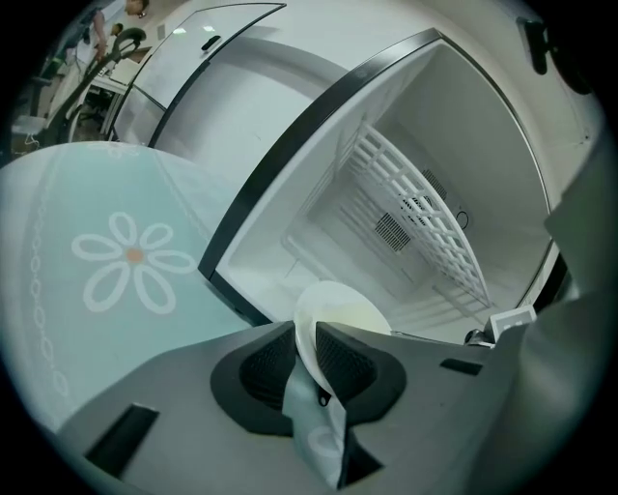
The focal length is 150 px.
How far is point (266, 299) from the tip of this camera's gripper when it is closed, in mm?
74

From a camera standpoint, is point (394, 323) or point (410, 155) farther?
point (394, 323)

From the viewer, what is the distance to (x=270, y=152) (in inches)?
4.44

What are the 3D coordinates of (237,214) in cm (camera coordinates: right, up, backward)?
(-6.9, 3.1, -12.8)

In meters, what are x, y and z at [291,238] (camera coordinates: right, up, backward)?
(-0.043, 0.020, -0.332)

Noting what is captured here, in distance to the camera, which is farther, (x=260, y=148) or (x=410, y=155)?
(x=260, y=148)

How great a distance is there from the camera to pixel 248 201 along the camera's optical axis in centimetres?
12.4

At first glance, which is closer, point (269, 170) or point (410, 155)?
point (269, 170)

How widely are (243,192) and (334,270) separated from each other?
0.269 metres

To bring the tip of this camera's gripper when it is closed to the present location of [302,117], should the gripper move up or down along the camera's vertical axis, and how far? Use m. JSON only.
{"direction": "up", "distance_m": 0.166}

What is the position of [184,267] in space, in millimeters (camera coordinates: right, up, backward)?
(-170, -27, -162)

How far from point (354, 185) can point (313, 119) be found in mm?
210

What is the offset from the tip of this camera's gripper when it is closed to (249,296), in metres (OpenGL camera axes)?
(-0.071, 0.002, -0.033)

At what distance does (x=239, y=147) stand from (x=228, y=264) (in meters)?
0.834

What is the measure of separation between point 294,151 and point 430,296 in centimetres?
39.3

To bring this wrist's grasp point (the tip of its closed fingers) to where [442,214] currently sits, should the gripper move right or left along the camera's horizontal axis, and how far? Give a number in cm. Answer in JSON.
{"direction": "right", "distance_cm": 14.4}

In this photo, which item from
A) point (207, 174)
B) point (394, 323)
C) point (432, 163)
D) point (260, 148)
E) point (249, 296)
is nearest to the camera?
point (249, 296)

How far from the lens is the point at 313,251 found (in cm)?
33.6

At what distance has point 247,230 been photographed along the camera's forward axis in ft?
0.426

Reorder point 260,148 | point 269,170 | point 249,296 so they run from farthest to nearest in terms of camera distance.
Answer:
point 260,148, point 249,296, point 269,170

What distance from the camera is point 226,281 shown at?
0.146m

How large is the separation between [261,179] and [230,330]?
6.47 inches

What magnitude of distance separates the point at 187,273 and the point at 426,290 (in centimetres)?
47.5

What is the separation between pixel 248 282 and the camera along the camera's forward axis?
15.6 centimetres

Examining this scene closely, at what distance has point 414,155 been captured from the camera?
25.7 centimetres

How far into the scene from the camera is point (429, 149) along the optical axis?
0.231m

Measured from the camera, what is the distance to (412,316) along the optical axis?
284 millimetres
